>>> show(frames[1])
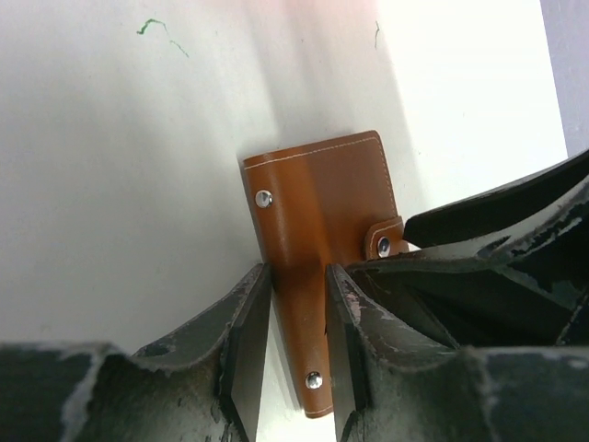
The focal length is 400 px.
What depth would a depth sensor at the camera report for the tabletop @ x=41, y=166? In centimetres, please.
10.7 cm

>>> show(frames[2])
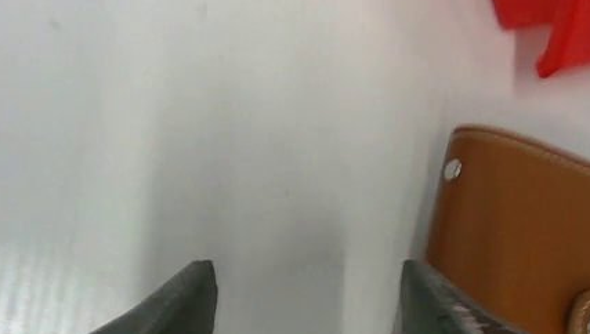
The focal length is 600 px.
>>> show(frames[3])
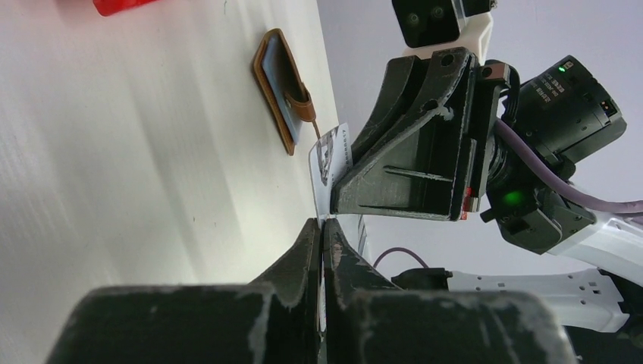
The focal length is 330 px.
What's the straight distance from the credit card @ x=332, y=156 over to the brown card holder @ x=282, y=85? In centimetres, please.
19.9 cm

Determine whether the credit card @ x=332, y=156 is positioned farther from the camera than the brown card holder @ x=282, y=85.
no

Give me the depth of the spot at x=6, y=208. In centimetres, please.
10.1 cm

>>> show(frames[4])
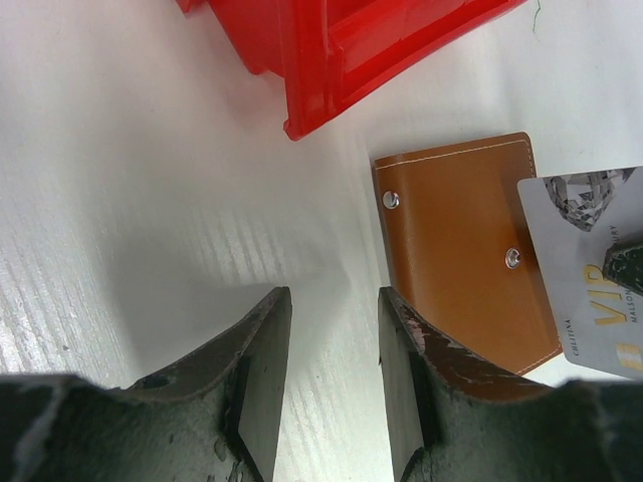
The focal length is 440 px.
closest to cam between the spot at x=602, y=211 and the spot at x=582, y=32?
the spot at x=602, y=211

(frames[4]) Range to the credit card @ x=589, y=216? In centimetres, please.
14.6 cm

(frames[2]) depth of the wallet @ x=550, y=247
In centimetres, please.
17.9 cm

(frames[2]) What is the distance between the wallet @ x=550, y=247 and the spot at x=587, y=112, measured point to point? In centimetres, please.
6.2 cm

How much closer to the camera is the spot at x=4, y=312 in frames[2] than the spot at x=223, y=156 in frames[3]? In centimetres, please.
6.5 cm

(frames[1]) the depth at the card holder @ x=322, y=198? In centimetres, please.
16.3 cm

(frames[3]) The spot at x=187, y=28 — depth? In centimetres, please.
20.2 cm

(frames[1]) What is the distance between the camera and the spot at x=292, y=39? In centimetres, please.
17.4 cm

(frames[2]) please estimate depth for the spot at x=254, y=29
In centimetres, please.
19.1 cm

